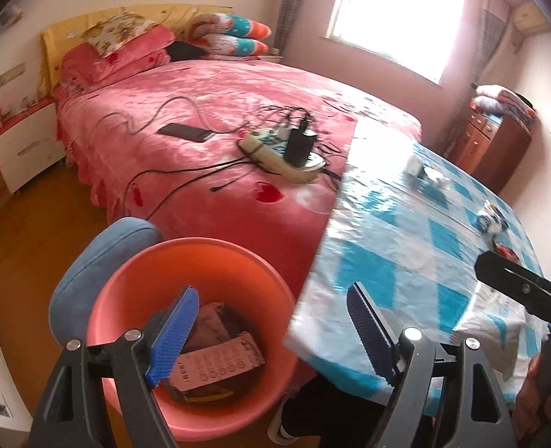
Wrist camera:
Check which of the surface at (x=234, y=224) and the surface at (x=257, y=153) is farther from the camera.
the surface at (x=257, y=153)
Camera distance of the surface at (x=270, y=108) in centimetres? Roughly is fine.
71 cm
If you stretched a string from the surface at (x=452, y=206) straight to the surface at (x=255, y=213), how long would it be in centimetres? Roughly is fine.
33 cm
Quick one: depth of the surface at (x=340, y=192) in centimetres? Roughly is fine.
26 cm
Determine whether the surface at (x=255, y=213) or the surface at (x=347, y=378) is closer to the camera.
the surface at (x=347, y=378)
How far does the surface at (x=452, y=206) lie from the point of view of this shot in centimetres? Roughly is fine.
31 cm
